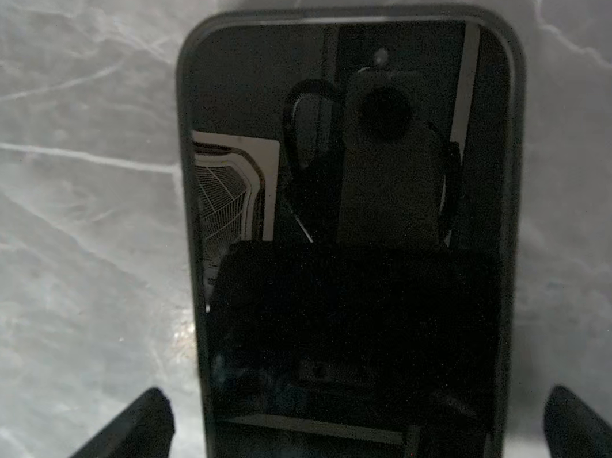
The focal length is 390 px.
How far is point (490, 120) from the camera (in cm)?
8.5
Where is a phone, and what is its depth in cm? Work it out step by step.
Position in the image: (353, 115)
Opposite edges: (192, 274), (513, 274)
Size in pixels = 513 − 192 = 321 px
Physical size ≈ 7.8 cm
Distance = focal length × physical size / size in pixels = 390 × 7.8 / 321 = 9.5 cm
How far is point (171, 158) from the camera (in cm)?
9.8
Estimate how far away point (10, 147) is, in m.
0.100
